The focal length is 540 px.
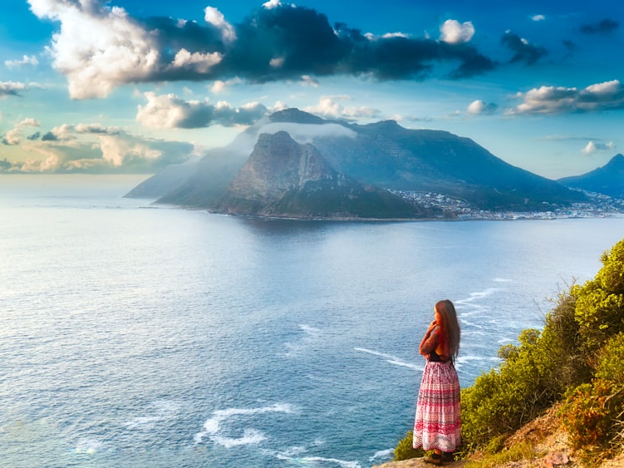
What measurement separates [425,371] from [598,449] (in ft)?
14.3

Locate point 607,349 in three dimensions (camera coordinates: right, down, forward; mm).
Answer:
(8061, 3148, 14421)

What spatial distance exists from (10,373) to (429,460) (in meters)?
77.5

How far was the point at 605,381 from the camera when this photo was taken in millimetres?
11451

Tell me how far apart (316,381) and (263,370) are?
843cm

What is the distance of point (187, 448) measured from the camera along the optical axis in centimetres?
5579

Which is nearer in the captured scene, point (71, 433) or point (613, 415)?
point (613, 415)

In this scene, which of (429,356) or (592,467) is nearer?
(592,467)

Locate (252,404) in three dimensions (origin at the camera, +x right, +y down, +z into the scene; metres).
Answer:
(-7.08, 20.36, 65.45)

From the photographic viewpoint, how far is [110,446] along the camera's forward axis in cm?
5724

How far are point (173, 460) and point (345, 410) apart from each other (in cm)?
1962

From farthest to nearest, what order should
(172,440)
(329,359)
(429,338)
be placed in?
(329,359)
(172,440)
(429,338)

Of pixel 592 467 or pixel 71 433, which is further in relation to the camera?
pixel 71 433

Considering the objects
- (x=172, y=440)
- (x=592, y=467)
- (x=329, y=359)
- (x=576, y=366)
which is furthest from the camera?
(x=329, y=359)

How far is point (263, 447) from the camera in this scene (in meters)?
55.9

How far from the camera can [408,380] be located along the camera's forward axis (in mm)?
69755

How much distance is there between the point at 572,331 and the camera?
59.2 feet

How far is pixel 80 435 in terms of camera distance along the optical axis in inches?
2366

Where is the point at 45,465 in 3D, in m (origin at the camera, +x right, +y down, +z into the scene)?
(-25.68, 22.31, 53.94)

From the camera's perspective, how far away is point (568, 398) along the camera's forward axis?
510 inches

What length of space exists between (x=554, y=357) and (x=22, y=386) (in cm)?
7321

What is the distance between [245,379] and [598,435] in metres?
65.5

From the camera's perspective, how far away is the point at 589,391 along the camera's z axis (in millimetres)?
12535
